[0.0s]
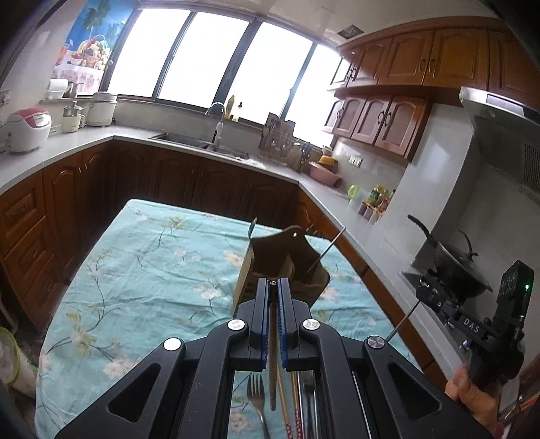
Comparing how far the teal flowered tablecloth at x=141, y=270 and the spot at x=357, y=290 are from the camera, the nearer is the teal flowered tablecloth at x=141, y=270.
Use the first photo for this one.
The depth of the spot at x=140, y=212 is 22.1 inches.
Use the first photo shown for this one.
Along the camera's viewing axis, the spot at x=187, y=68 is 55.0 inches out.
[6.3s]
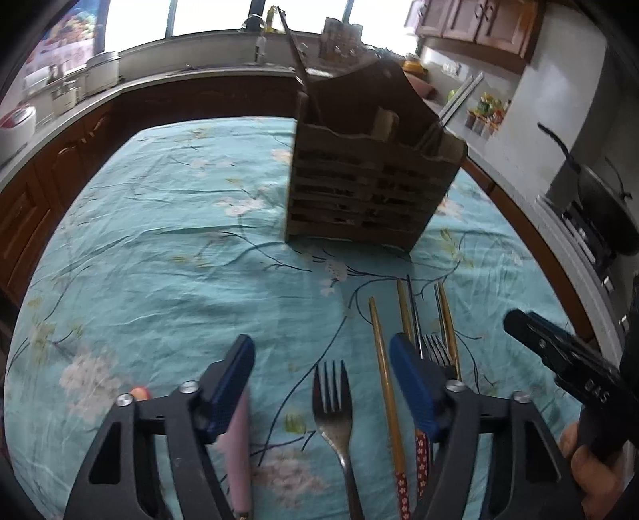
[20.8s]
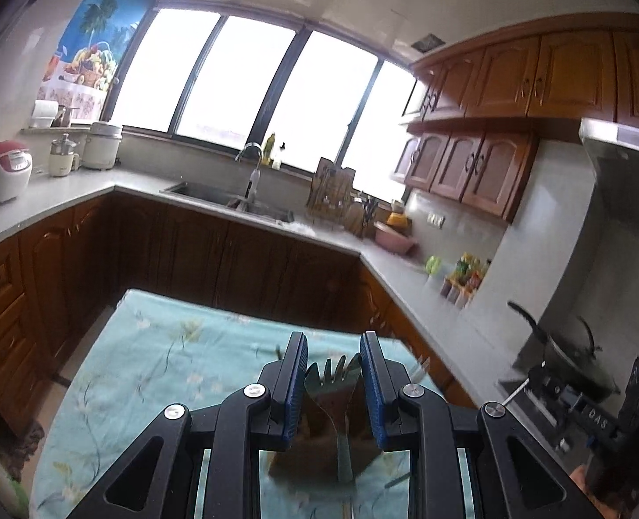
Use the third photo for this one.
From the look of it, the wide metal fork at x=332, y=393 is 4.3 inches from the camera.
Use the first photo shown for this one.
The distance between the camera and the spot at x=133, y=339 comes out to 10.0 inches.
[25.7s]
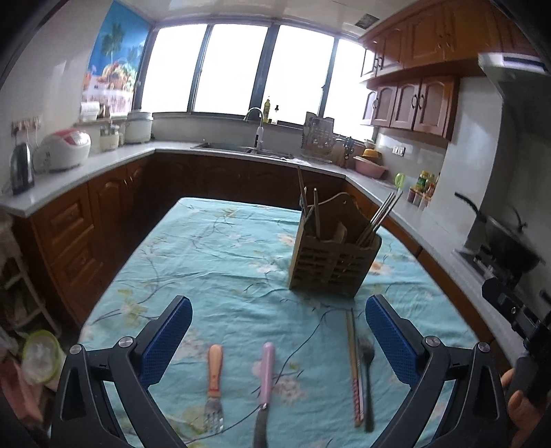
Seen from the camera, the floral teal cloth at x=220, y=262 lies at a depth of 17.9 inches.
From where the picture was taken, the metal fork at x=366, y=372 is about 10.3 inches away.
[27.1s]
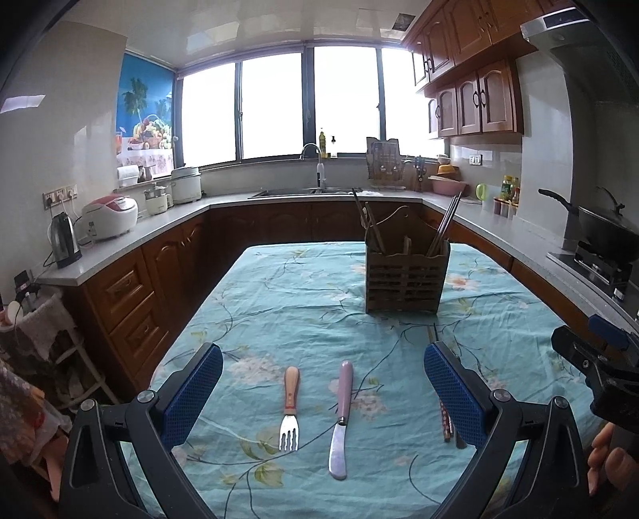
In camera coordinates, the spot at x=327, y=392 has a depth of 11.5 inches.
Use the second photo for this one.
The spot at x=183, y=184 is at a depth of 11.3 inches.
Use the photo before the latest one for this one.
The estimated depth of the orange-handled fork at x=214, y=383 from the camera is 8.7 inches.
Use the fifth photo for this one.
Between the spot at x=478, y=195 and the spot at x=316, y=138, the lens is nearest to the spot at x=478, y=195.
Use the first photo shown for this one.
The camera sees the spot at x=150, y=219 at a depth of 21.6 inches.
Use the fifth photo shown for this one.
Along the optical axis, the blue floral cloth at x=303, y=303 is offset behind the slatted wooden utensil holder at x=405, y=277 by 2.6 inches.
